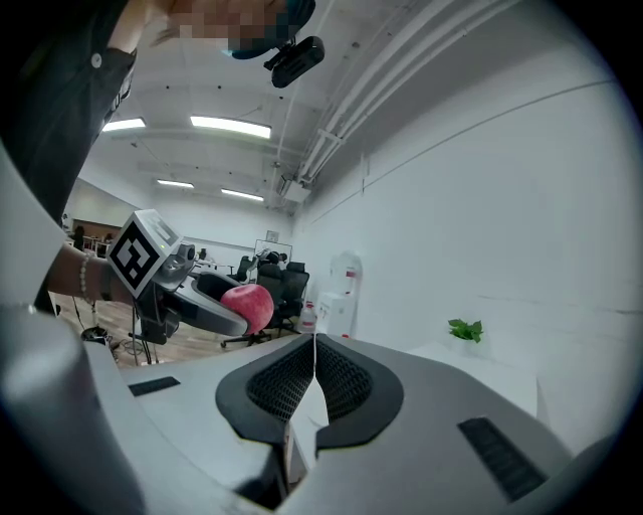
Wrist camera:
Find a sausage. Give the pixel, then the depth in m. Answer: I don't see any sausage in this image.
